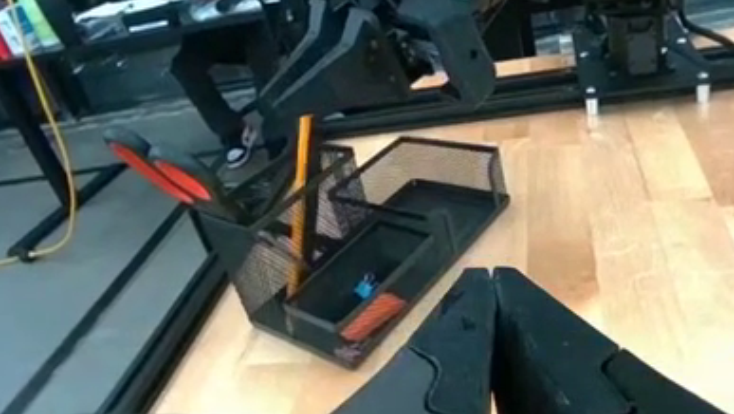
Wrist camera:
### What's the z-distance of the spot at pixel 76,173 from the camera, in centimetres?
around 319.4 cm

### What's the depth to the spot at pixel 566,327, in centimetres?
around 7.8 cm

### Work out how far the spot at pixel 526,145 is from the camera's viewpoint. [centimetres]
around 58.7 cm

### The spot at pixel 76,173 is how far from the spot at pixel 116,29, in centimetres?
around 141.1 cm

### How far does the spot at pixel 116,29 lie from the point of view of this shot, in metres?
around 2.009 m

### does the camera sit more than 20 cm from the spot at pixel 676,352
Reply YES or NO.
YES

